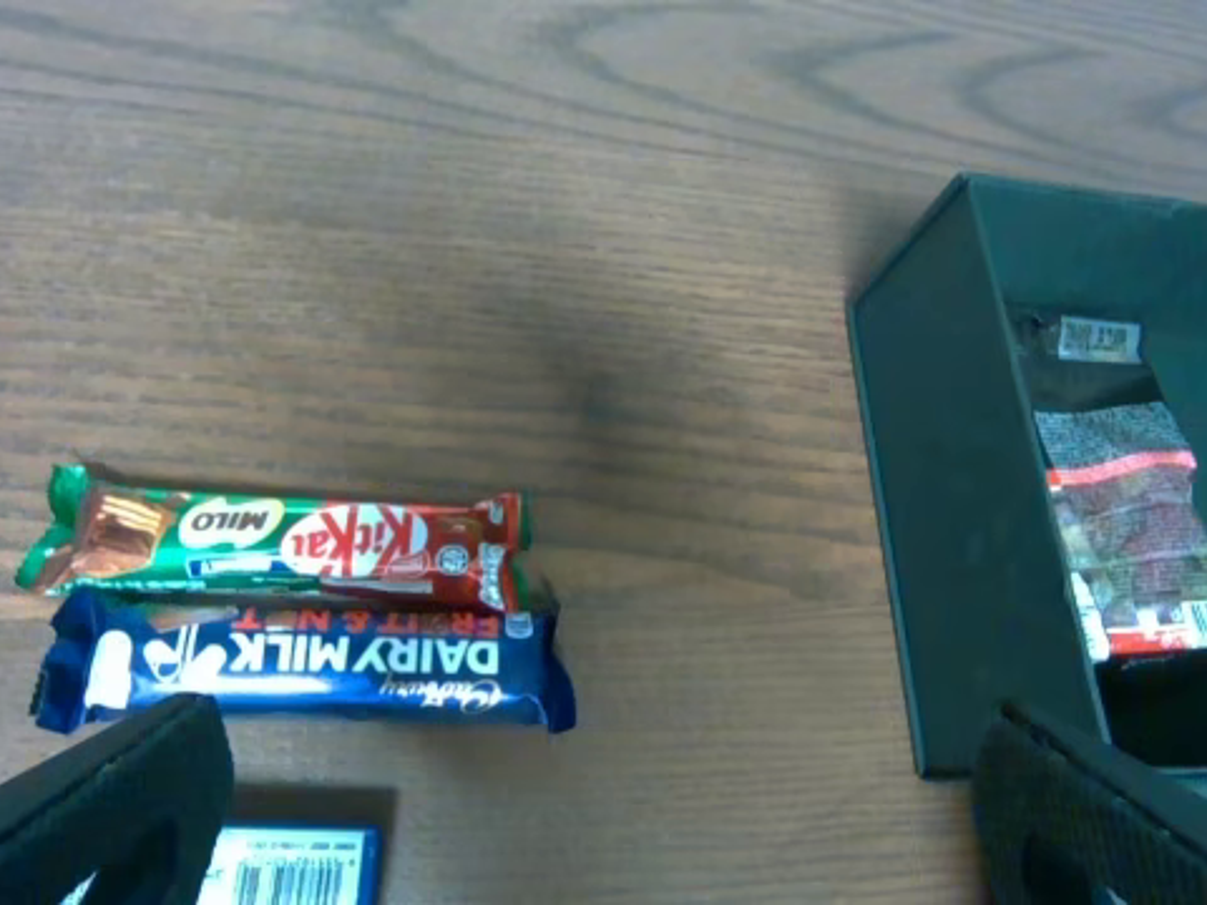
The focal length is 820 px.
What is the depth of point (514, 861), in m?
0.23
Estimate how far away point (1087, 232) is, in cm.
28.2
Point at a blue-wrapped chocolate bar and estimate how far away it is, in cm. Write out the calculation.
Location: (451, 667)
Opposite edges: (44, 659), (556, 659)
Size in pixels = 556 - 44 = 512 px
Physical size ~ 13.6 cm
Distance = focal length * physical size / size in pixels = 820 * 13.6 / 512 = 21.8 cm
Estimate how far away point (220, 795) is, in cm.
9.6
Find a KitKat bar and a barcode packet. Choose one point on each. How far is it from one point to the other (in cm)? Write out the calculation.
KitKat bar: pixel (139, 539), depth ~ 22.5 cm
Barcode packet: pixel (1160, 599), depth ~ 26.8 cm
Offset across the image ~ 31.5 cm
Depth offset = 26.8 - 22.5 = 4.3 cm
Distance = sqrt(offset across the image**2 + depth offset**2) = sqrt(31.5**2 + 4.3**2) = 31.8 cm
